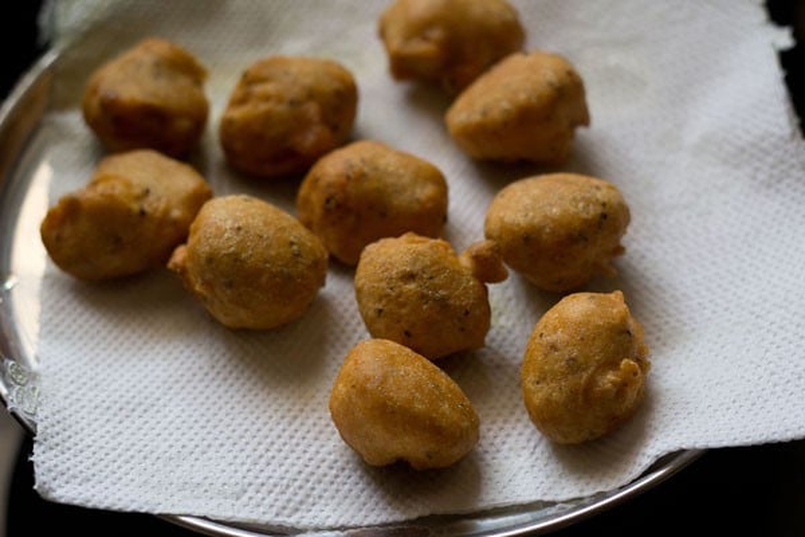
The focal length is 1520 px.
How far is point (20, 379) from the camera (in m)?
0.40
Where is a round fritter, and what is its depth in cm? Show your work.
Pixel: (124, 216)
Opposite edges: (50, 255), (199, 175)
Size in pixels = √((199 - 50)² + (255 - 175)²) = 169 px
Actual size ≈ 4.6 cm
Depth = focal length · actual size / size in pixels = 1520 · 4.6 / 169 = 41.4 cm
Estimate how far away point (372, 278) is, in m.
0.39
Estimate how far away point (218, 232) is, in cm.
39.7
